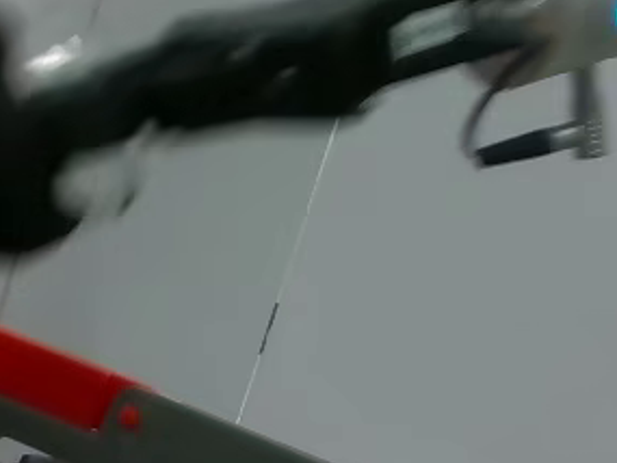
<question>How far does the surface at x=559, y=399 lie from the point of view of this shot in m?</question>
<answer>It's about 0.927 m away.</answer>
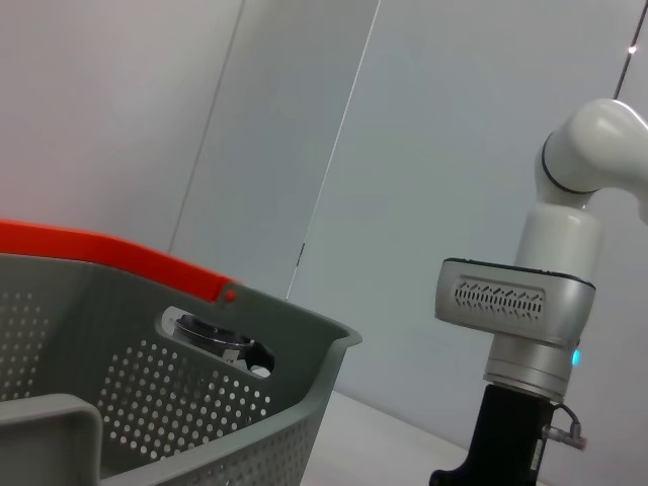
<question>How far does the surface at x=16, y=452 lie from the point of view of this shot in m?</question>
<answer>It's about 0.170 m away.</answer>
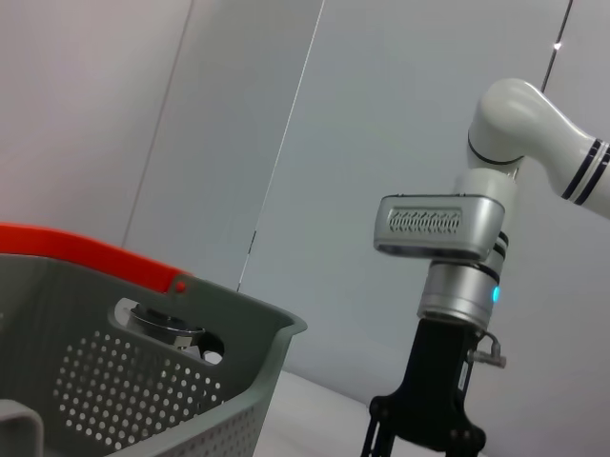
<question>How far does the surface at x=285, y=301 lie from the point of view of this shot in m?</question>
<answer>It's about 0.990 m away.</answer>
